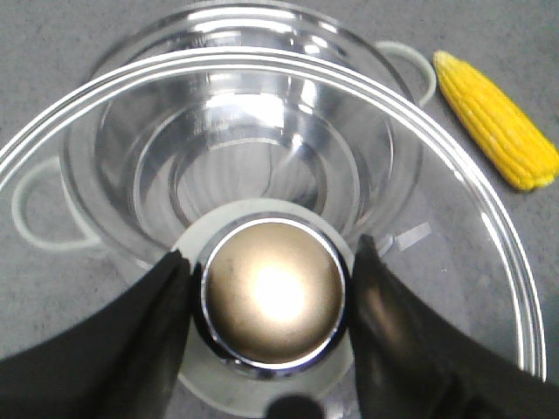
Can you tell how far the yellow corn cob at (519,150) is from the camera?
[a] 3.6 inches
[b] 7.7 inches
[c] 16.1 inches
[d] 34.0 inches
c
